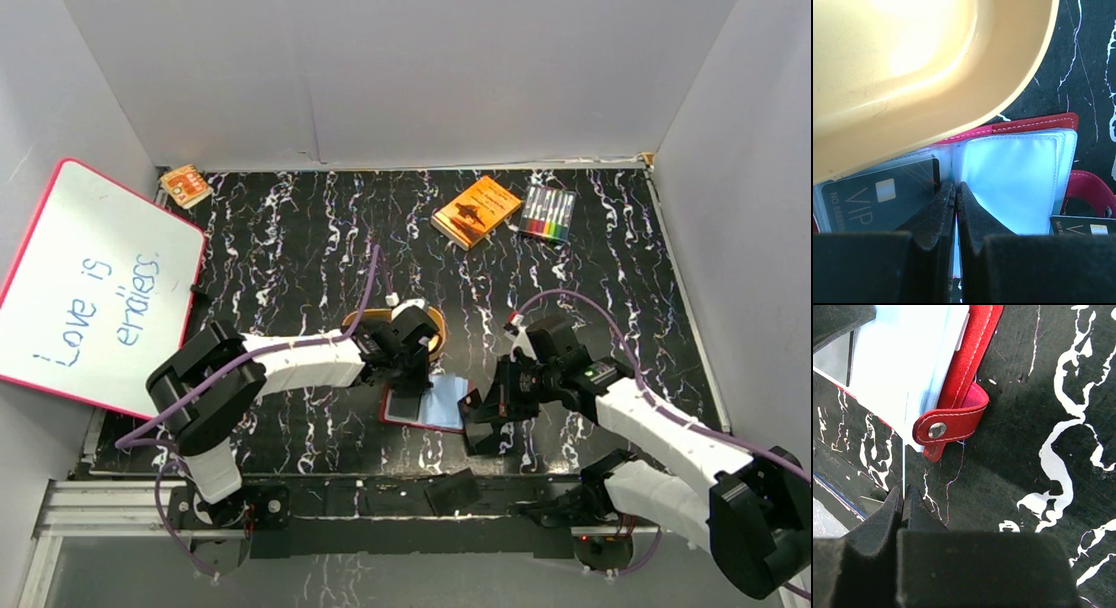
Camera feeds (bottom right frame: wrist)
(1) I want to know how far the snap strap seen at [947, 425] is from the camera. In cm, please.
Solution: The depth is 13.2 centimetres.
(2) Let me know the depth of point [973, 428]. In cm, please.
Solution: Estimated at 14.7 centimetres.
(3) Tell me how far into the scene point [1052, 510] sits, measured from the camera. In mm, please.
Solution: 160 millimetres or so.
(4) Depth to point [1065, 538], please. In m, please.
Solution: Somewhere near 0.163 metres.
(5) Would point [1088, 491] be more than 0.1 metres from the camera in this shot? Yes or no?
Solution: Yes.
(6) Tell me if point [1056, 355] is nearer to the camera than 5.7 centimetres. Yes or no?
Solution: No.
